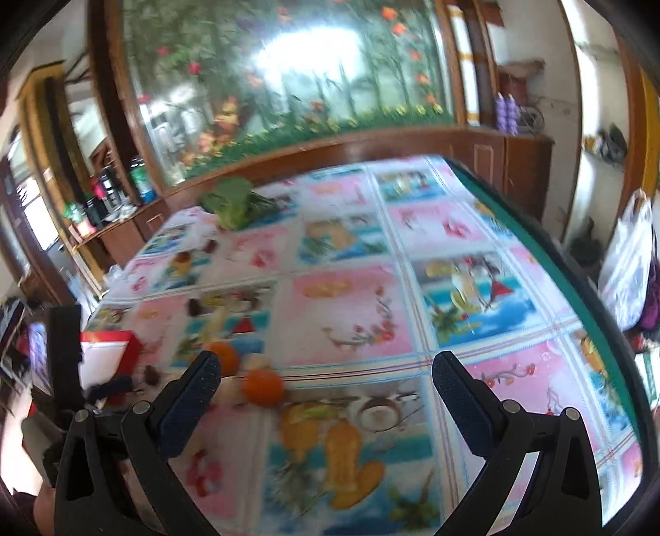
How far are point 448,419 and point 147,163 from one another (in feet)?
5.564

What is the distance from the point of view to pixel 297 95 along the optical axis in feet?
3.448

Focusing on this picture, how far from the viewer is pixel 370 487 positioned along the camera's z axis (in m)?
0.127

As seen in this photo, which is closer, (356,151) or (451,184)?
(451,184)

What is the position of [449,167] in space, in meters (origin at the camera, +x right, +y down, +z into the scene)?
(0.271, -0.248, 0.480)

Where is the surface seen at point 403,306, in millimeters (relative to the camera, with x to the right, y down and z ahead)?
(77, 28, 248)

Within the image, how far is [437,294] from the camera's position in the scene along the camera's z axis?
24.9cm

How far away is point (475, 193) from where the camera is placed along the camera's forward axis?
15.97 inches

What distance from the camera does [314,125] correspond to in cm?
114.5

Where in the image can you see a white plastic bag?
[627, 264]

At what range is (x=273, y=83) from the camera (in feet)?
3.275

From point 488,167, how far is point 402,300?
4.289 ft

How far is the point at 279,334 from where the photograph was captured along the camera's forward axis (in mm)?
254

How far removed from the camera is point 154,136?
3.550 feet

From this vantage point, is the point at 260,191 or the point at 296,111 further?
the point at 296,111

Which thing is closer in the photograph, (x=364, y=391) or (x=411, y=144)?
(x=364, y=391)

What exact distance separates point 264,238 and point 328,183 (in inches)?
8.26

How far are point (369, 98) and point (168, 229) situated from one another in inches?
44.92
